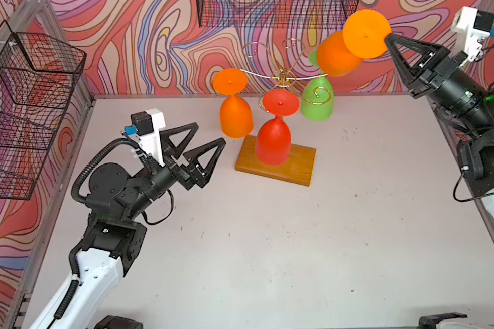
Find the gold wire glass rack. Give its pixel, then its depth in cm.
(292, 49), 116.0 cm
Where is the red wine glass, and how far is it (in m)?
(273, 136), 0.799 m
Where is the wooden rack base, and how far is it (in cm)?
(299, 167), 104.3 cm
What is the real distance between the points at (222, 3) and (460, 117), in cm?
72.3
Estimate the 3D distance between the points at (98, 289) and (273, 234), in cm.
49.7
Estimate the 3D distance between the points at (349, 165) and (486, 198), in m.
0.57
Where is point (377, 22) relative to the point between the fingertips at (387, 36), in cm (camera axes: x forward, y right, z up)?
-0.2, -1.7, 2.0
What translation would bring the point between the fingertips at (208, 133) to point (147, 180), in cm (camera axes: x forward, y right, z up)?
-6.6, -9.5, -7.8
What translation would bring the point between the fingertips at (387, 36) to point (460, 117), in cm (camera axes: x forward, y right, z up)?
-3.1, 9.3, -12.6
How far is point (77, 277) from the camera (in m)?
0.50
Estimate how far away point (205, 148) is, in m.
0.62
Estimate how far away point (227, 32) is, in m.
1.11
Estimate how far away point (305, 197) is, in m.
0.99
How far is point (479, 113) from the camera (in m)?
0.52
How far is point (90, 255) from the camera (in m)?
0.54
